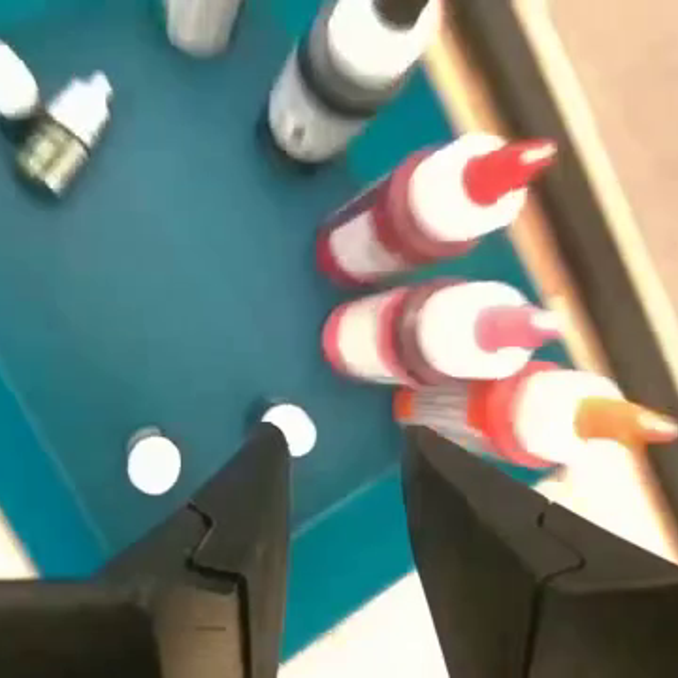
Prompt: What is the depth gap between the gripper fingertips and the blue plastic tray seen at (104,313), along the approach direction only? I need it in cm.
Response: Around 13.3 centimeters

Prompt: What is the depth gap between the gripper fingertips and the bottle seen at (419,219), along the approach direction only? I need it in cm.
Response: Around 8.9 centimeters

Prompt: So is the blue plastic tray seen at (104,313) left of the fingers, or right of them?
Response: Left

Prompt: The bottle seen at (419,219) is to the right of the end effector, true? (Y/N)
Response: Y

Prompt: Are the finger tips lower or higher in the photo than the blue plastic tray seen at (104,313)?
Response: Lower

